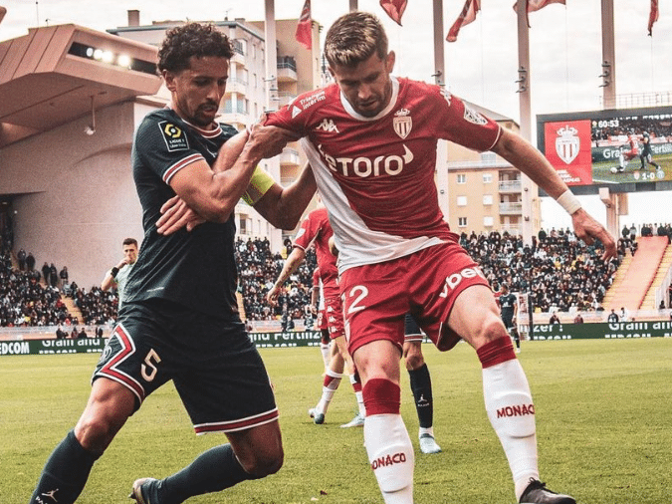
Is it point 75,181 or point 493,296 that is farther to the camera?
point 75,181

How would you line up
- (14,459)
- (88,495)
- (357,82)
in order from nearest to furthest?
1. (357,82)
2. (88,495)
3. (14,459)

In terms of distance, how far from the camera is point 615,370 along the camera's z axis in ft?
66.0

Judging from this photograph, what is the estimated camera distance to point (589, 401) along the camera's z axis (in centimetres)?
1336

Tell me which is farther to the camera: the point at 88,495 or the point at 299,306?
the point at 299,306

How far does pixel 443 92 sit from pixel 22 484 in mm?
4295

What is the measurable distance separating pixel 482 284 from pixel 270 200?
1241 mm

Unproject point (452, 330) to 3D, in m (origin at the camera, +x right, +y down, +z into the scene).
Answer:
(0.56, 0.38, 5.36)

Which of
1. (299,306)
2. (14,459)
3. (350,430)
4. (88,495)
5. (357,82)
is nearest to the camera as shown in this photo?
(357,82)

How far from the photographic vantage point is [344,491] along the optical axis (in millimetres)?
7125

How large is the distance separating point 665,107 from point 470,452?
45.0 m

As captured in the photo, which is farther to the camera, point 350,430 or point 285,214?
point 350,430

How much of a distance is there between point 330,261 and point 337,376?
1.25 metres

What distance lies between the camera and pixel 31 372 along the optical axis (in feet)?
87.5

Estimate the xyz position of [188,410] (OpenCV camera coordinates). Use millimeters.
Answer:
(-725, 781, 5394)

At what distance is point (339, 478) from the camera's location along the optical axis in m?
7.69

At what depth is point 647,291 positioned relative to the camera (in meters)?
50.1

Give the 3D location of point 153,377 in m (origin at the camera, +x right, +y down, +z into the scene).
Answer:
(-0.83, 0.57, 5.02)

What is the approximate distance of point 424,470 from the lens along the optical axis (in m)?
7.98

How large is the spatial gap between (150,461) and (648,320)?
38.2m

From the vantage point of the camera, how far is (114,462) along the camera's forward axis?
8.94 metres

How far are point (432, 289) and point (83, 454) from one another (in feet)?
6.04

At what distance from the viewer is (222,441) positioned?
10.1m
